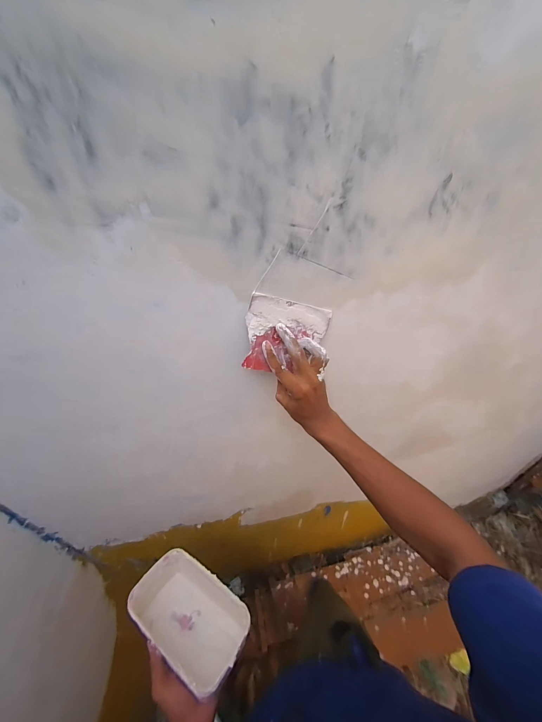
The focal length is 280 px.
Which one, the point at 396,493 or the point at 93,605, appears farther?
the point at 93,605

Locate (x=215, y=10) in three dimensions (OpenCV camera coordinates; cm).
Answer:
(-4.0, -25.3, 20.0)

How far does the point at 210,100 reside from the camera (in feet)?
0.76

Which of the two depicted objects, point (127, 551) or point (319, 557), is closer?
point (127, 551)

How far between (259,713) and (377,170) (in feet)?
2.45

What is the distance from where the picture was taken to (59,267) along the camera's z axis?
28.4 cm

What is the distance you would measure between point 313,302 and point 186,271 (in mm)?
171

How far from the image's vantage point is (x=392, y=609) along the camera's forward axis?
1.22 metres

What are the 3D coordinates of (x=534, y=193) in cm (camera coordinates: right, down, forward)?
(33.5, -21.3, 35.2)

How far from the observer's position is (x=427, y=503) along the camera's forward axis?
34.7 cm

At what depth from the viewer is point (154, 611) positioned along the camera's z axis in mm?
473

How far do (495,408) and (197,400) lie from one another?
731mm

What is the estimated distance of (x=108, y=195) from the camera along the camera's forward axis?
0.26 m

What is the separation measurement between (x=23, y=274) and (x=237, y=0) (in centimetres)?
29.6

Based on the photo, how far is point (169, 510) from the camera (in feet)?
2.32

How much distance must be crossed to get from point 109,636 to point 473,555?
0.99 metres

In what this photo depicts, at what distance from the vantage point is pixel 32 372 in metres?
0.38

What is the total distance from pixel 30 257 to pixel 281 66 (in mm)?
286

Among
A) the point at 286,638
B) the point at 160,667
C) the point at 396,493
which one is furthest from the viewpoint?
the point at 286,638

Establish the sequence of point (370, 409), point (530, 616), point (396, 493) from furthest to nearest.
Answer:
point (370, 409)
point (396, 493)
point (530, 616)

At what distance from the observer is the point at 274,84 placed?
23.3 centimetres

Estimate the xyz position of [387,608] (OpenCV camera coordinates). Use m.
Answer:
(0.515, 1.089, 1.220)

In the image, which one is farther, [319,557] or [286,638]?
[319,557]
